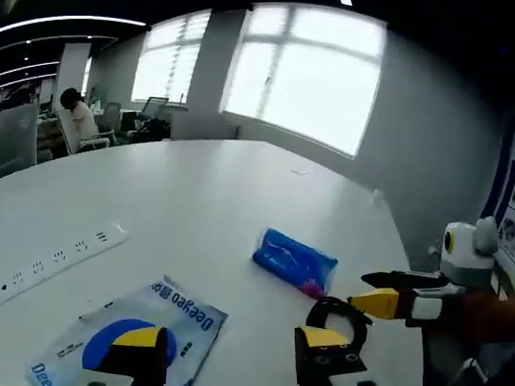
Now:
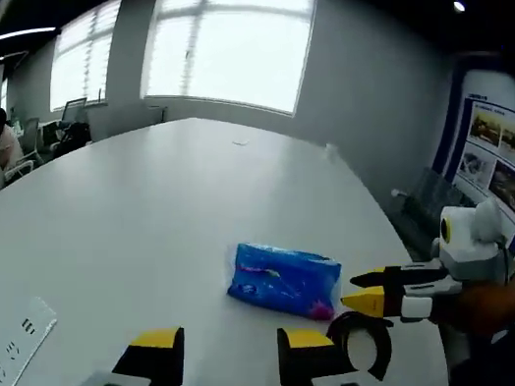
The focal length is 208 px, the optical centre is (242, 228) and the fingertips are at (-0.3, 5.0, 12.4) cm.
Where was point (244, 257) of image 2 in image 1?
[270, 237]
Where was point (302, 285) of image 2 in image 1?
[305, 266]
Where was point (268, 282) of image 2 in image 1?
[282, 257]
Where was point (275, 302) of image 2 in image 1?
[283, 272]
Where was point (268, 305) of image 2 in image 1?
[277, 273]
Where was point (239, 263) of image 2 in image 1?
[265, 240]
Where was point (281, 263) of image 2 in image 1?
[295, 247]
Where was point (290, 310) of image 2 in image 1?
[291, 281]
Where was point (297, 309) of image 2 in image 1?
[296, 281]
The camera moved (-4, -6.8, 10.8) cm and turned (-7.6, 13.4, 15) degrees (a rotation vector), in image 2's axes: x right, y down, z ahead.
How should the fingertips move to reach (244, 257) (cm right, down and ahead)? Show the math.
Match in image 1: (270, 237)
Lens distortion: small
Without the rotation = (270, 237) rotated by (7.6, -13.4, -15) degrees = (219, 208)
Parallax in y = 208 - 257 = -49 px
Pixels from centre = 208 - 228 = -20 px
Depth = (focal length * move down - pixels from centre * move ahead) / parallax = (208 * (-6.8) - (-20) * 10.8) / (-49) = (-1414.4 - (-216)) / (-49) = -1198.4 / (-49) = 24.5 cm
Right of the camera = (x - centre x) * depth / focal length = (244 - 242) * 24.5 / 208 = 0.2 cm
Down from the camera = (y - centre y) * depth / focal length = (257 - 228) * 24.5 / 208 = 3.4 cm
Offset = (right, down, depth) - fingertips = (0.2, 3.4, 24.5) - (-0.3, 5.0, 12.4) = (0.5, -1.6, 12.1) cm
Would closing now pinch that exact spot? no
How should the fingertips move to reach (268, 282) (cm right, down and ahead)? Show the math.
Match in image 1: (282, 257)
Lens distortion: small
Without the rotation = (282, 257) rotated by (7.6, -13.4, -15) degrees = (236, 224)
Parallax in y = 224 - 282 = -58 px
Pixels from centre = 224 - 228 = -4 px
Depth = (focal length * move down - pixels from centre * move ahead) / parallax = (208 * (-6.8) - (-4) * 10.8) / (-58) = (-1414.4 - (-43.2)) / (-58) = -1371.2 / (-58) = 23.6 cm
Right of the camera ~ 3.1 cm
Down from the camera ~ 6.3 cm
Offset = (right, down, depth) - fingertips = (3.1, 6.3, 23.6) - (-0.3, 5.0, 12.4) = (3.4, 1.3, 11.2) cm
Would closing now pinch that exact spot? no
